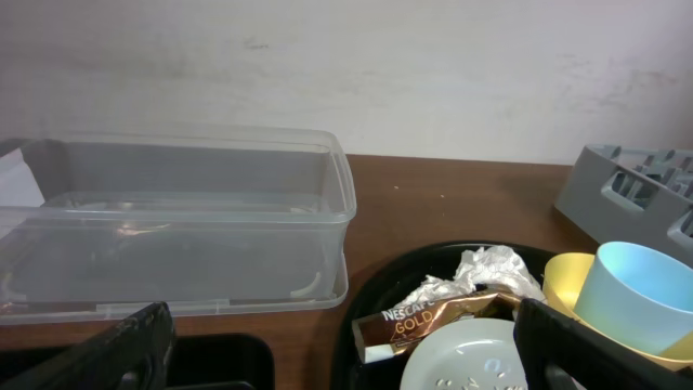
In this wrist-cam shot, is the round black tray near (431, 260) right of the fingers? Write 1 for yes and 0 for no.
1
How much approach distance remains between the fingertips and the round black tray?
9.8 inches
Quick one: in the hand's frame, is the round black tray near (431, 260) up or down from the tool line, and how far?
down 6.5 inches
